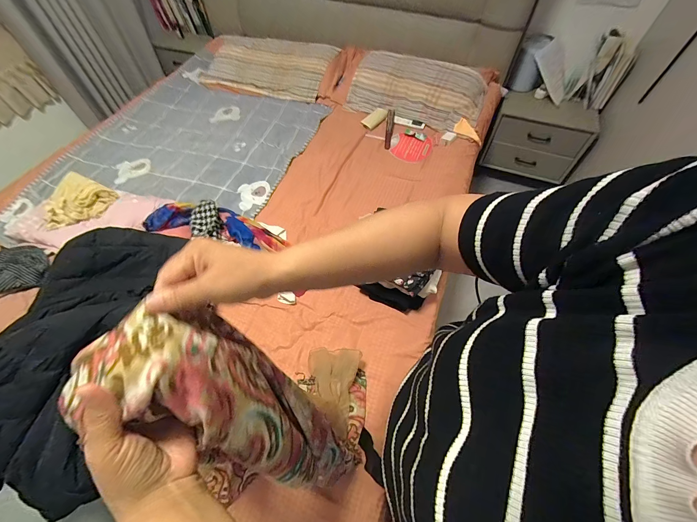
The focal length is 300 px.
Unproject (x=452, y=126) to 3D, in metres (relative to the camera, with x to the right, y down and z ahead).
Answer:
(0.508, -0.655, 1.441)

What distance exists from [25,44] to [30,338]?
203.7 centimetres

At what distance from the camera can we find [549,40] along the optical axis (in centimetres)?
143.9

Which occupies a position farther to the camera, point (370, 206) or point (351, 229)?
point (370, 206)

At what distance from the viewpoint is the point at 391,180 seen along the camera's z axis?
129.6cm

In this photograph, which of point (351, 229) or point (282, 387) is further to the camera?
point (282, 387)

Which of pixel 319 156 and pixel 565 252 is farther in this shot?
pixel 319 156

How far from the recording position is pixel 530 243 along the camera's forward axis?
0.798 feet

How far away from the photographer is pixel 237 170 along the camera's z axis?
132.8cm

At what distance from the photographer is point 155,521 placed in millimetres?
226

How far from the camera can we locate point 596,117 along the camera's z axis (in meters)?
1.503

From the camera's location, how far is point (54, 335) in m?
0.731

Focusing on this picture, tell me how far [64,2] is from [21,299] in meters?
2.040

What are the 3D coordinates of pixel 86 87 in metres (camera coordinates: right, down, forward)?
(-1.707, -1.138, 1.940)

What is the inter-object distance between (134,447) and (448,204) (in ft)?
1.194

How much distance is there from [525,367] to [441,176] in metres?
1.225

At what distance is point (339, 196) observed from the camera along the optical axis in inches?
49.87

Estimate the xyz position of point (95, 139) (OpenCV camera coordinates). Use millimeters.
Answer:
(-1274, -616, 1498)

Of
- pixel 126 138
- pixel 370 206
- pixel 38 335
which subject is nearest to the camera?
pixel 38 335

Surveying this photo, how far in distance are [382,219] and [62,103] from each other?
268.3 cm

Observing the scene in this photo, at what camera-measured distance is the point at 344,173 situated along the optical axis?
51.77 inches

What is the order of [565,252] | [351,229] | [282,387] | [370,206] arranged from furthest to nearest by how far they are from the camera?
[370,206] > [282,387] > [351,229] > [565,252]

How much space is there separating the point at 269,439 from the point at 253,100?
5.839 feet
